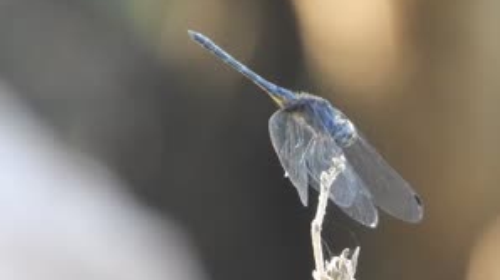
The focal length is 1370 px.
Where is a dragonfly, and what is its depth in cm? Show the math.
Location: (326, 146)
Edge pixels: (188, 31), (416, 222)
Span in pixels = sqrt((416 - 188)**2 + (222 - 31)**2) = 297 px
True span ~ 4.2 cm
Distance = focal length * true span / span in pixels = 1370 * 4.2 / 297 = 19.4 cm
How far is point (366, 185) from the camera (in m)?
0.20
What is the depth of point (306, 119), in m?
0.19
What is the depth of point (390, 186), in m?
0.20
